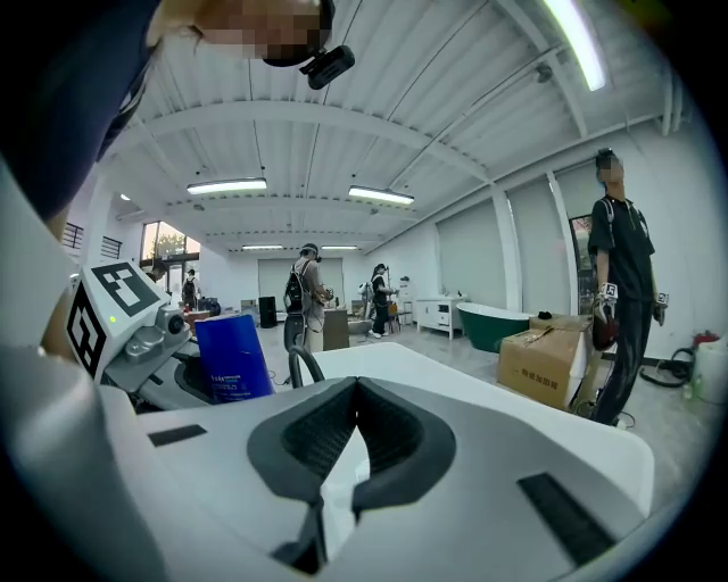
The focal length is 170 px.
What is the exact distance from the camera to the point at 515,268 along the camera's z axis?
2.150 m

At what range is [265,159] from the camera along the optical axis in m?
1.827

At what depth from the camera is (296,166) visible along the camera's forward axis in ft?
6.868

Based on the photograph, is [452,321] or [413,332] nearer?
[452,321]

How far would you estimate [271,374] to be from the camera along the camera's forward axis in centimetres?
197.2

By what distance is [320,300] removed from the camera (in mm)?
1897

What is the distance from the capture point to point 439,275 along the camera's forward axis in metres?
3.842

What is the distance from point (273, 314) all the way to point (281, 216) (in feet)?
10.025

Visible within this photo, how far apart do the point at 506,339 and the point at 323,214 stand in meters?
4.020

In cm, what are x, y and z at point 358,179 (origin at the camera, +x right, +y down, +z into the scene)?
(-2.3, -196.9, 257.6)

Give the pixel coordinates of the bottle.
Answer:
(236, 355)

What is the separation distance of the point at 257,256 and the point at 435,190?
4.836 m

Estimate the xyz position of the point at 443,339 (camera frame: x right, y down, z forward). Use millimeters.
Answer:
(1578, 833, 3047)

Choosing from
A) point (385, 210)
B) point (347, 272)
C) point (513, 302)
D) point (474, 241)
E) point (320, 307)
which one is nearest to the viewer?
point (320, 307)

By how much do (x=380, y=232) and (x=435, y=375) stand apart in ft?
16.382

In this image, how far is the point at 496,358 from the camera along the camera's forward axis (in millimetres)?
1889

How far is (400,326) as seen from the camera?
441.1 centimetres

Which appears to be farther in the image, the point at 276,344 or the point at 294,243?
the point at 294,243
